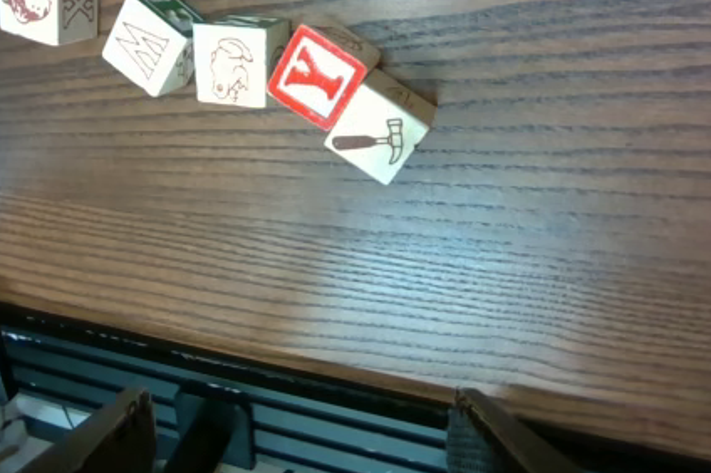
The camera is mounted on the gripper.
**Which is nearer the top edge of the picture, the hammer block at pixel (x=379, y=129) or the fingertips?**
the hammer block at pixel (x=379, y=129)

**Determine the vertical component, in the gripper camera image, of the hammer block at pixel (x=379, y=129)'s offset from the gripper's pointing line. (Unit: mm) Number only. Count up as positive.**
+16

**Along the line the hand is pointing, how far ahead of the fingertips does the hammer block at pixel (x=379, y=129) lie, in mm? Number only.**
127

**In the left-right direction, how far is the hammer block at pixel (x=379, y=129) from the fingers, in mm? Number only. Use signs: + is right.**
+30

